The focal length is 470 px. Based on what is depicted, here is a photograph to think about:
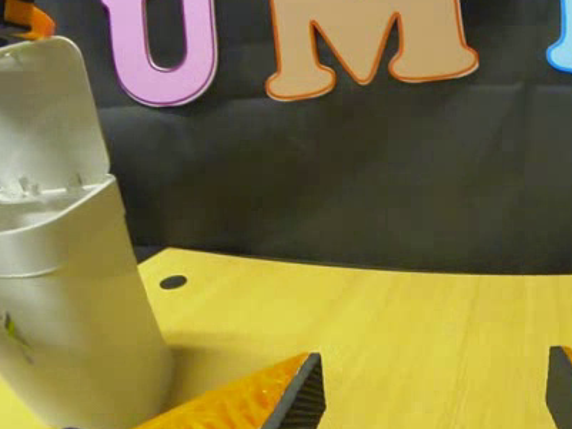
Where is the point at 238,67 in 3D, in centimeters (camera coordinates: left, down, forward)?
(9.6, -29.7, 81.8)

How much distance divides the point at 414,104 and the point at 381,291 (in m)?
0.340

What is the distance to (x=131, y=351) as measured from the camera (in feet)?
1.476

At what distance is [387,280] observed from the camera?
723mm

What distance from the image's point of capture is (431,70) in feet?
2.249

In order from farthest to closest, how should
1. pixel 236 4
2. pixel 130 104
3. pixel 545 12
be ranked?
pixel 130 104 > pixel 236 4 > pixel 545 12

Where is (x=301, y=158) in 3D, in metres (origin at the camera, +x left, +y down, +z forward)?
(-0.027, -0.112, 0.830)

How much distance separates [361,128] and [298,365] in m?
0.667

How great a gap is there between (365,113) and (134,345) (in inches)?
21.28

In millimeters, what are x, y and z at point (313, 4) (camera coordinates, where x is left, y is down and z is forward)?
(-27, -398, 724)

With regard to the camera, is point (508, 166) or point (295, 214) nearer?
point (508, 166)

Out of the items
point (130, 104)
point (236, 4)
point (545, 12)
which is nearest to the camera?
point (545, 12)

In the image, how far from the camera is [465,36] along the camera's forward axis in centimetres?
64.4

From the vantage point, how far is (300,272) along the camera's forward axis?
31.39 inches

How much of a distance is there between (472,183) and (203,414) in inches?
27.41

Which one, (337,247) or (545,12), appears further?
(337,247)

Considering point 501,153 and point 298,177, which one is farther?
point 298,177

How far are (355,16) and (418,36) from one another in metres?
0.112

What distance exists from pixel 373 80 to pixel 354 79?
0.032m

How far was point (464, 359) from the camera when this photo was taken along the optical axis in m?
0.490

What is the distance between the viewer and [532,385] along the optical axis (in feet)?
1.364

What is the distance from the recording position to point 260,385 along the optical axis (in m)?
0.134

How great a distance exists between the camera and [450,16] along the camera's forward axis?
2.107 ft
